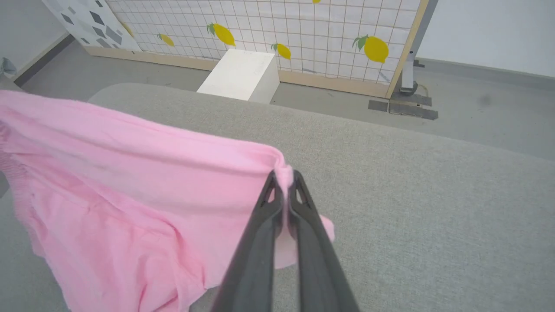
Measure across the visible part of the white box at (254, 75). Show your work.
Real size ~ 27.4 cm
Opposite edges: (213, 69), (279, 80)
Size in pixels = sqrt((279 - 213)**2 + (80 - 69)**2) = 67 px
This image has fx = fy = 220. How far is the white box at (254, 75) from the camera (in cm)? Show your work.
Distance = focal length * real size / size in pixels = 220 * 27.4 / 67 = 90.0 cm
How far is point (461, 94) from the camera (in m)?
0.788
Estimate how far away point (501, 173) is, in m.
0.290
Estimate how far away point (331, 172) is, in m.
0.316
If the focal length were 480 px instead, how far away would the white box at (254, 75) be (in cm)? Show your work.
Distance = focal length * real size / size in pixels = 480 * 27.4 / 67 = 196.3 cm
